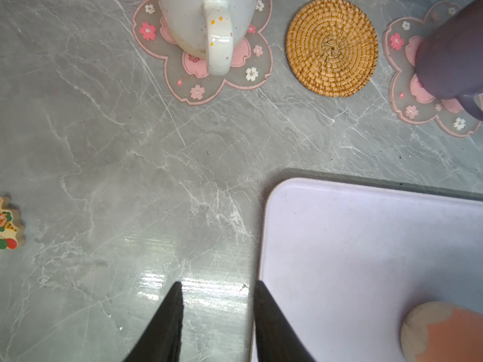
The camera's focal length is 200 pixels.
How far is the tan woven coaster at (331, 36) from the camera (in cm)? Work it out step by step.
Actual size ~ 10.8 cm
Edges: (286, 48), (377, 48)
Size in pixels = 377 - 286 = 91 px
Distance = focal length * actual size / size in pixels = 200 * 10.8 / 91 = 23.7 cm
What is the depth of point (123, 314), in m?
0.20
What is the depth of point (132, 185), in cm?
20.9
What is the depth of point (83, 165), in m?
0.21
